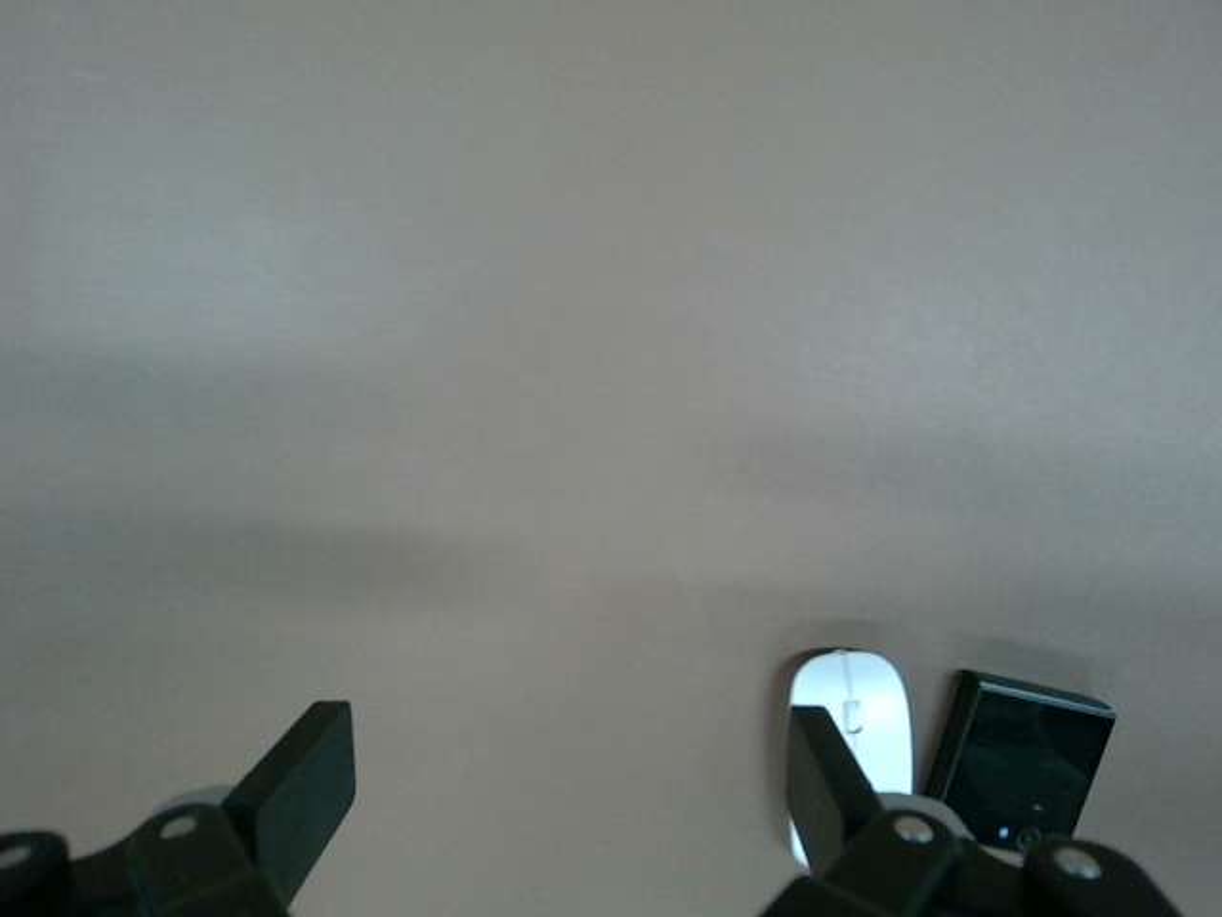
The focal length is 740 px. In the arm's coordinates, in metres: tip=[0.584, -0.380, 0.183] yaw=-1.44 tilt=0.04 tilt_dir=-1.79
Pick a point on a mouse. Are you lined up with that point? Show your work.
Mouse: at (854, 686)
Going straight down, the gripper lands at: (580, 558)
Gap right in the image ≈ 0.126 m
Gap up in the image ≈ -0.062 m
Image right, in the arm's axes = (cos(yaw), sin(yaw)) = (cos(-1.44), sin(-1.44)) = (0.130, -0.991)
Image up, in the arm's axes = (-sin(yaw), cos(yaw)) = (0.991, 0.130)
Move = gap right × image right + gap up × image up = 0.126 × (0.130, -0.991) + (-0.062) × (0.991, 0.130) = (-0.045, -0.133) m
Goal = tip + move = (0.584, -0.380) + (-0.045, -0.133) = (0.539, -0.513) m
Distance to move = √((-0.045)² + (-0.133)²) = 0.140 m
Lined up (within 0.02 m)? 0.140 ≥ 0.02, so no
